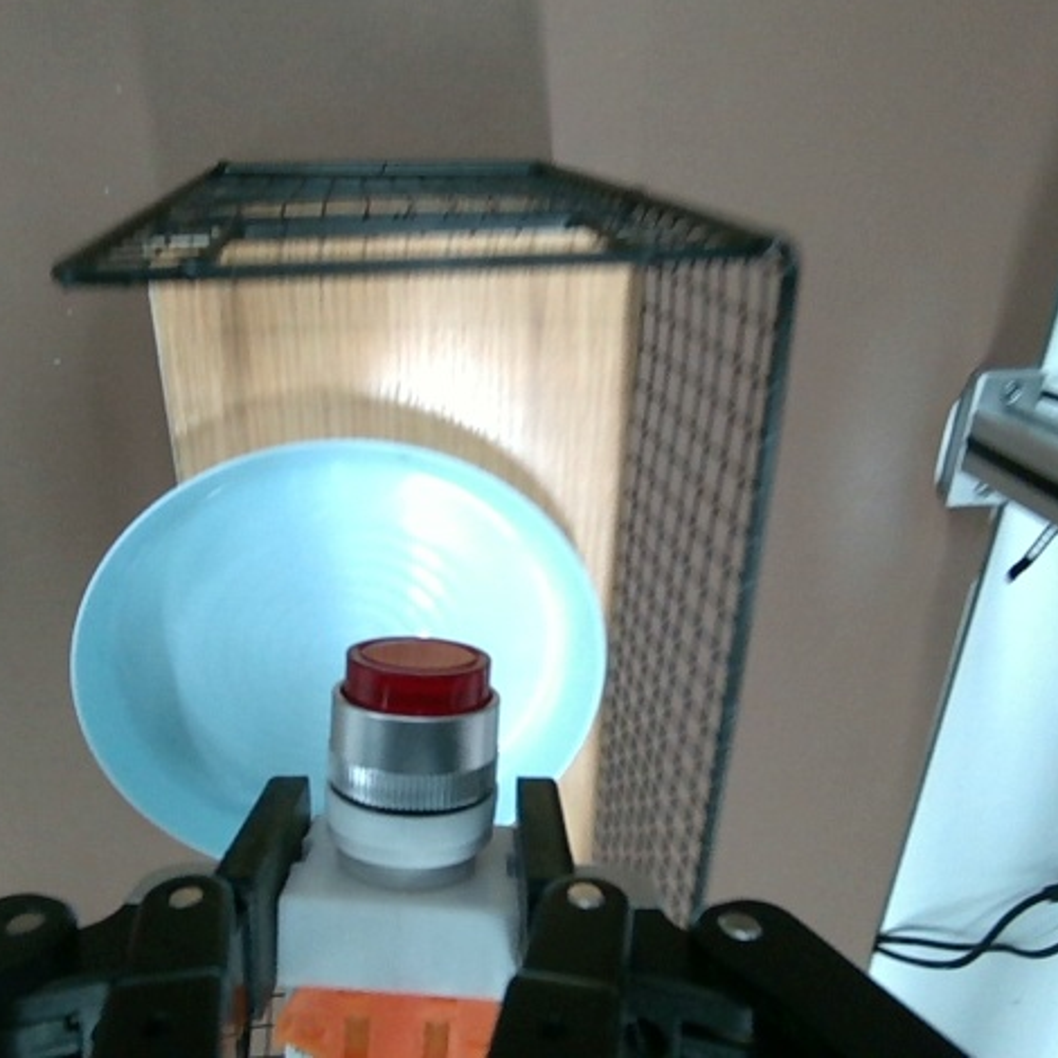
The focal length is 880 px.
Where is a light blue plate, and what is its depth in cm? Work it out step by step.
Position in the image: (221, 620)
Edges: (71, 672), (599, 607)
Size in the image = √((599 − 71)² + (672 − 607)²) = 532 px
Physical size ≈ 17.9 cm
Depth = focal length × physical size ÷ size in the image = 880 × 17.9 ÷ 532 = 29.6 cm
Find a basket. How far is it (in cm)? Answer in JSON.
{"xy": [705, 543], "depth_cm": 50.0}
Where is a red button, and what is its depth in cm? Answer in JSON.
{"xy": [413, 732], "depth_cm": 13.2}
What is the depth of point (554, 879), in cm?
12.4
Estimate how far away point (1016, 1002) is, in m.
0.743
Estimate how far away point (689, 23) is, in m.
0.389
